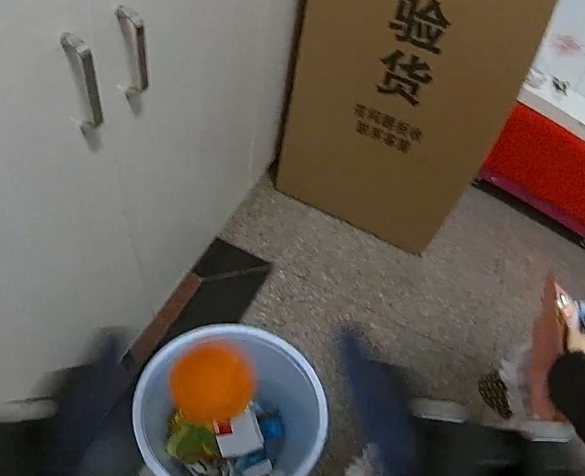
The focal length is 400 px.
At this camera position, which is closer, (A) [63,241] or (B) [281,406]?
(A) [63,241]

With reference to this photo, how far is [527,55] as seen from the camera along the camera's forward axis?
0.57m

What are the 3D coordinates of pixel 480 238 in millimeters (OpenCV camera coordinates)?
(569, 5, 1096)

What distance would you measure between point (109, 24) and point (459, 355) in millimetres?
924

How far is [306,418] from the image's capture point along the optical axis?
1.693 ft

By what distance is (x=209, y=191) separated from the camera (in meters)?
0.71

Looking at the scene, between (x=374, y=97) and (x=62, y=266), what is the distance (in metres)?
0.65

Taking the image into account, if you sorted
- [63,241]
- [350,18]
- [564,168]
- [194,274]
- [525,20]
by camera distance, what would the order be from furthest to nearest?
1. [564,168]
2. [194,274]
3. [350,18]
4. [525,20]
5. [63,241]

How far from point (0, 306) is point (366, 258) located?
2.680ft

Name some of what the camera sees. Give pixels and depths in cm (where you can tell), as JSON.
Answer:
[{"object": "tall cardboard box", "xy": [418, 71], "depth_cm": 68.3}, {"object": "red bench", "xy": [562, 178], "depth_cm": 103.2}, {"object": "round orange lid", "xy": [213, 378]}, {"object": "pale blue trash bin", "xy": [307, 449], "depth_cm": 46.7}]

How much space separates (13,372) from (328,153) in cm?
77.4

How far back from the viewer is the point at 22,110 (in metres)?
0.25

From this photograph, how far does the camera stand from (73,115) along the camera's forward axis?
0.31 m

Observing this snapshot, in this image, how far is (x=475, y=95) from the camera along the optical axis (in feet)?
2.19

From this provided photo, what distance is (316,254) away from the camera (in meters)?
0.96

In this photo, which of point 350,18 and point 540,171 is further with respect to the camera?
point 540,171

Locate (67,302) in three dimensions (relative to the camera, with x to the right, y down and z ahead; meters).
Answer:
(-0.272, 0.082, 0.424)

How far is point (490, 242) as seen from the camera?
109.4 centimetres
